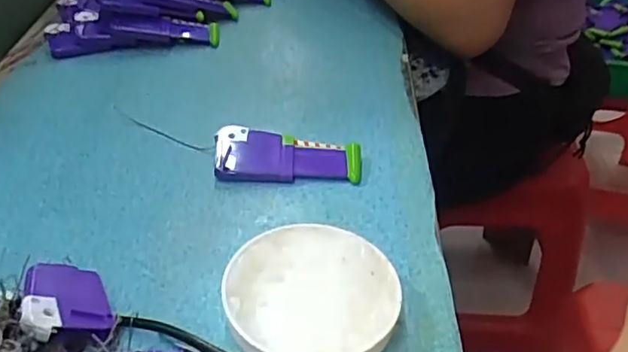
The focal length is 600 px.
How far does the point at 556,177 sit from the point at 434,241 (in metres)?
0.508

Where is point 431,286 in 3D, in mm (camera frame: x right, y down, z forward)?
(78, 73, 408)

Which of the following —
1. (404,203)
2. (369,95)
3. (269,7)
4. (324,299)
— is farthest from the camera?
(269,7)

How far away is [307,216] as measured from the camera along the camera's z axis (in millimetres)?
458

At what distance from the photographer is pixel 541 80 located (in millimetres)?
762

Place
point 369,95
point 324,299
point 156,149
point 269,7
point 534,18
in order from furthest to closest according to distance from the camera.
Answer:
1. point 269,7
2. point 534,18
3. point 369,95
4. point 156,149
5. point 324,299

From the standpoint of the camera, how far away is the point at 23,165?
0.490 m

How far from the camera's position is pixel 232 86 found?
61.3cm

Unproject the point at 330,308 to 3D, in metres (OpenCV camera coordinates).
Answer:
(0.009, 0.080, 0.365)

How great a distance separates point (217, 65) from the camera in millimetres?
639

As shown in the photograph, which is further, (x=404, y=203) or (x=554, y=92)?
(x=554, y=92)

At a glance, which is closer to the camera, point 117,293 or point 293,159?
point 117,293

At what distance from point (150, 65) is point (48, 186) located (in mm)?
205

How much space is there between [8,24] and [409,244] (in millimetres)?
909

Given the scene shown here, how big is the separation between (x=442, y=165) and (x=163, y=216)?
0.466m

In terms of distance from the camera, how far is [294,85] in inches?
24.91

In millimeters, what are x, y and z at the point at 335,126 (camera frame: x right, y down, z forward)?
(19, -45, 549)

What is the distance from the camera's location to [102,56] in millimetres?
630

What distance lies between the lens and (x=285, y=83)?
635 mm

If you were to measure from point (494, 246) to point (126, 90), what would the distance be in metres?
0.994

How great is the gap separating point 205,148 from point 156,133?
5.7 cm

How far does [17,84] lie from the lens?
597mm
